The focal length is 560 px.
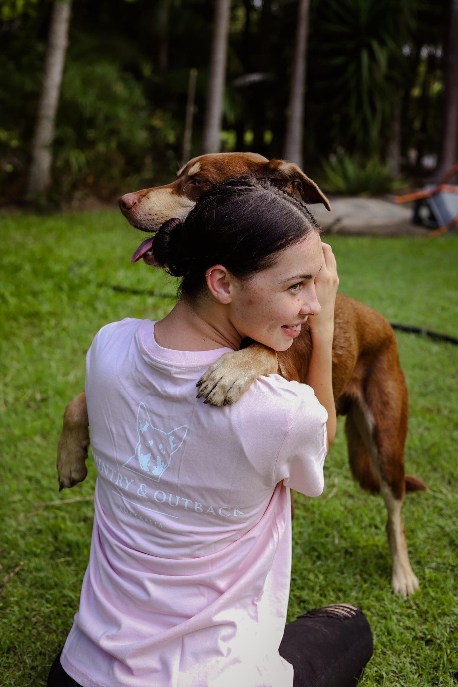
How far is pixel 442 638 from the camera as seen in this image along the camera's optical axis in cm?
237

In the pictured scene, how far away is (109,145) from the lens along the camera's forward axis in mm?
11281

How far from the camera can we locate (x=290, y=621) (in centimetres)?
247

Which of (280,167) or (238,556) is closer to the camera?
(238,556)

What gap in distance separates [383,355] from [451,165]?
1245 cm

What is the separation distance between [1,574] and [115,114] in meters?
10.3

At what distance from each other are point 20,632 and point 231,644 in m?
1.36

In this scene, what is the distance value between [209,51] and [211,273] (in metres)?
15.7

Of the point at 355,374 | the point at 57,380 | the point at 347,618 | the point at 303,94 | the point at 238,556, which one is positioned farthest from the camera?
the point at 303,94

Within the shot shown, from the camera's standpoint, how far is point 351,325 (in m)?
2.50

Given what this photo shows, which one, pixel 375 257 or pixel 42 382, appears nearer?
pixel 42 382

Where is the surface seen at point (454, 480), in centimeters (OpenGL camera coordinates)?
(139, -84, -346)

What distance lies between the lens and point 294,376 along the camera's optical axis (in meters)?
2.04

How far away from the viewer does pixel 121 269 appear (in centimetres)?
670

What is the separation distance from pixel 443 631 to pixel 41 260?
229 inches

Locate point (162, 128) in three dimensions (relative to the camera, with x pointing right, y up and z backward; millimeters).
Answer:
(-1559, 5038, -13156)

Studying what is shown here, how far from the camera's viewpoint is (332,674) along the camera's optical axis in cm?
182

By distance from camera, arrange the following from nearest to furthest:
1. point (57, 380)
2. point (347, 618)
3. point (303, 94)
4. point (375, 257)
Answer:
1. point (347, 618)
2. point (57, 380)
3. point (375, 257)
4. point (303, 94)

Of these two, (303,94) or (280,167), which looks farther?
(303,94)

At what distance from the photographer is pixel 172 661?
1.35 meters

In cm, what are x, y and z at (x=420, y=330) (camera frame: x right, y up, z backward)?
(194, 13, -568)

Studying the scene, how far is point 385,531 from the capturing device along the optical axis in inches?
120

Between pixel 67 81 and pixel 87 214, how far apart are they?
2856 mm
